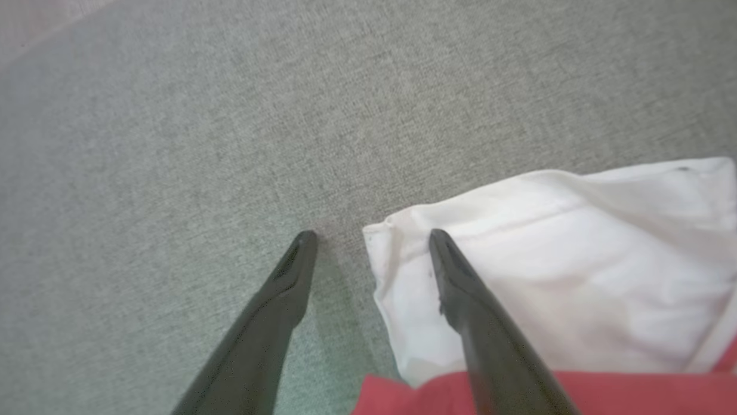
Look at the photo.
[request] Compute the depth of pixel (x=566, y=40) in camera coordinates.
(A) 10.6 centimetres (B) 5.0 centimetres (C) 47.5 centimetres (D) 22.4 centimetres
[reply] A
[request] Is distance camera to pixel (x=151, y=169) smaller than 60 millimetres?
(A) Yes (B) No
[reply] B
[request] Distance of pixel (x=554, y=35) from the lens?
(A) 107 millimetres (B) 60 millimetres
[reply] A
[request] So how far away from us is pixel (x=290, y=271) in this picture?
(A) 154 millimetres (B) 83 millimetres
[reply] B
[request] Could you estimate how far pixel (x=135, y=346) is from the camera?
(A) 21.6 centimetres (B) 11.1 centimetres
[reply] B
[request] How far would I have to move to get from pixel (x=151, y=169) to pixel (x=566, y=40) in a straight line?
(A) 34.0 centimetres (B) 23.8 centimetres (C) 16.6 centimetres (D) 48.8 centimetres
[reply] C
